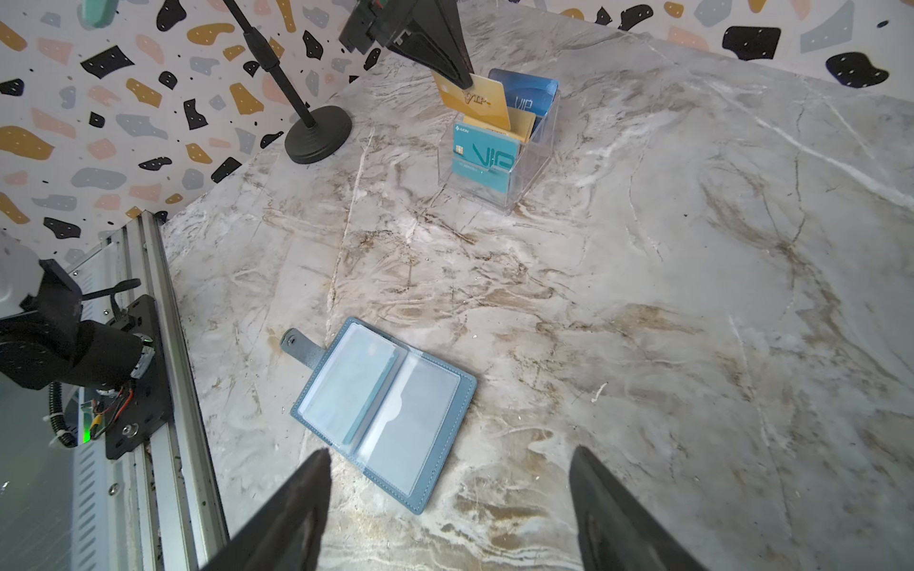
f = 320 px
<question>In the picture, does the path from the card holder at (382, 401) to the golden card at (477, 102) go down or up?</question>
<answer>up</answer>
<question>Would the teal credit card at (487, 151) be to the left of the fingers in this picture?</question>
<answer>no</answer>
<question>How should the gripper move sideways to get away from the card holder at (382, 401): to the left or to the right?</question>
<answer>right</answer>
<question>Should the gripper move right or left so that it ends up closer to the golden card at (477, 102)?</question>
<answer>right</answer>
